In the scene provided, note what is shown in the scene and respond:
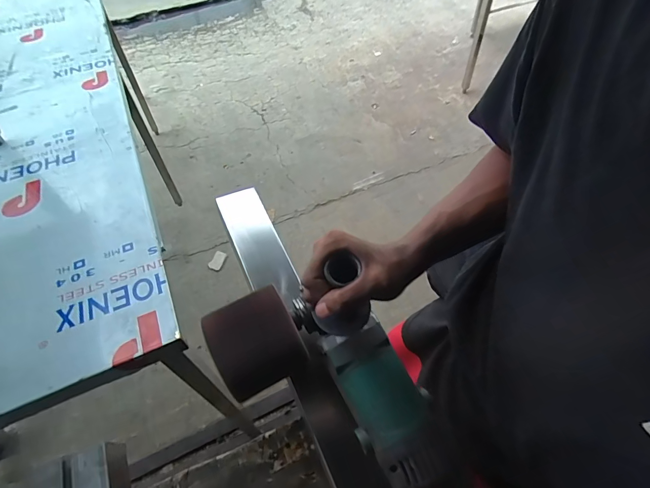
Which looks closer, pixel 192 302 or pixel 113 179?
pixel 113 179

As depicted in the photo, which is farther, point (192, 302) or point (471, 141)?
point (471, 141)

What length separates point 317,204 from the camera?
6.281 feet

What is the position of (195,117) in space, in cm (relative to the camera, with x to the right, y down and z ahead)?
(-81.8, -79.9, 230.0)

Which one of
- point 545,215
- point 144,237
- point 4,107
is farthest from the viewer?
point 4,107

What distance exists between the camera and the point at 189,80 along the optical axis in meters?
2.549

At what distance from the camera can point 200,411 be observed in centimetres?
127.4

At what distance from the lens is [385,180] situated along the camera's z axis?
2.004m

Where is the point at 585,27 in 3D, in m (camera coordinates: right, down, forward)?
(0.165, -0.137, 0.232)

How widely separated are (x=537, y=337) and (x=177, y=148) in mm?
2168

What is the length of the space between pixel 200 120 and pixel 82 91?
1344 millimetres

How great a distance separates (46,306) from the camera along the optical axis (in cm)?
58.6

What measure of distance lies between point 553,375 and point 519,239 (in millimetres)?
122

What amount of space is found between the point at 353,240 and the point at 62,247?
0.595 m

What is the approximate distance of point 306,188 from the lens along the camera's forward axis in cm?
197.9

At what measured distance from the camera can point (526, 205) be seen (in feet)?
1.086

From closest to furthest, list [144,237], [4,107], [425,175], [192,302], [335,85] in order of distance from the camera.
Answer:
[144,237] → [4,107] → [192,302] → [425,175] → [335,85]

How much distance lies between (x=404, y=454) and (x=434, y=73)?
8.773 feet

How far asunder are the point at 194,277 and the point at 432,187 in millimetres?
1280

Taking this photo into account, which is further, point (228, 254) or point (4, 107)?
point (228, 254)

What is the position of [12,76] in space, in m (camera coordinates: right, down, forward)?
(-0.903, -0.485, 1.053)

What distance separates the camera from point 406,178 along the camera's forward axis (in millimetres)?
1995

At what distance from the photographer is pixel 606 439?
262 mm
